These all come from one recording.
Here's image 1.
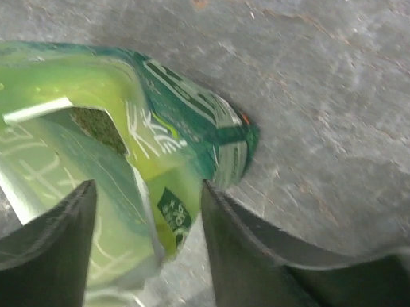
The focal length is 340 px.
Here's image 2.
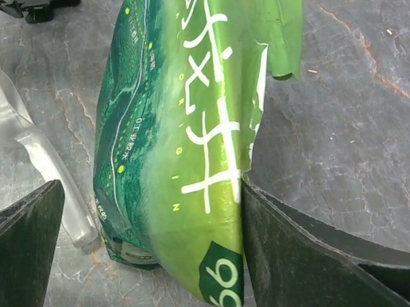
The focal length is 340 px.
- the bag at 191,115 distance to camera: 14 cm.
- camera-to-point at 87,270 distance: 29 cm.
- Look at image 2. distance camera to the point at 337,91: 38 cm.
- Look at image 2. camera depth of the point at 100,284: 28 cm.
